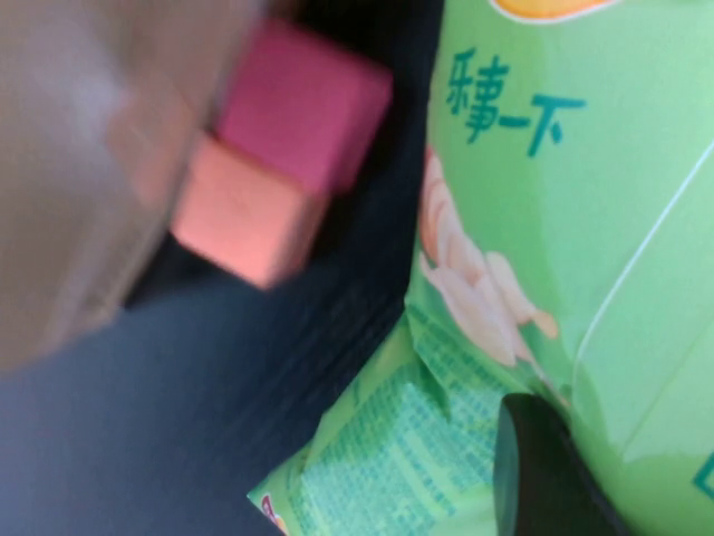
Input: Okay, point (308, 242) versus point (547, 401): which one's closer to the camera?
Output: point (547, 401)
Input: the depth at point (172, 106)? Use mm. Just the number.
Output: 190
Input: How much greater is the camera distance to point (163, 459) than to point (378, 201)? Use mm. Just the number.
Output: 54
